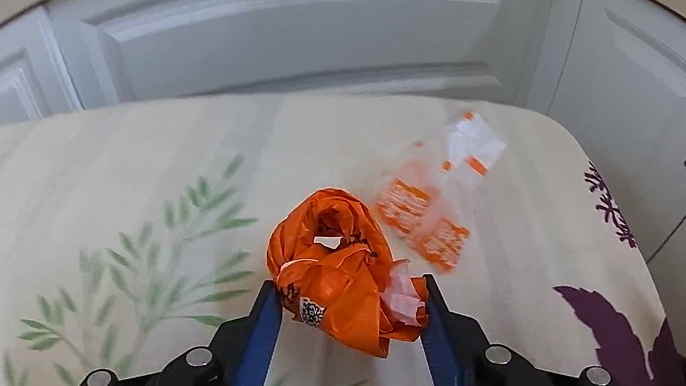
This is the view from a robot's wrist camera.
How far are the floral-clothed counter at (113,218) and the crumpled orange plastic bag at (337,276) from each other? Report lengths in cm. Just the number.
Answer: 15.1
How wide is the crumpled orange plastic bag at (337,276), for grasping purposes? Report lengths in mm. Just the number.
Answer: 51
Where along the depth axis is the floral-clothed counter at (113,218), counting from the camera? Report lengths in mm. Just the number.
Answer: 172
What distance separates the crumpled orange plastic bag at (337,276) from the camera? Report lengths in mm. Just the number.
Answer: 101
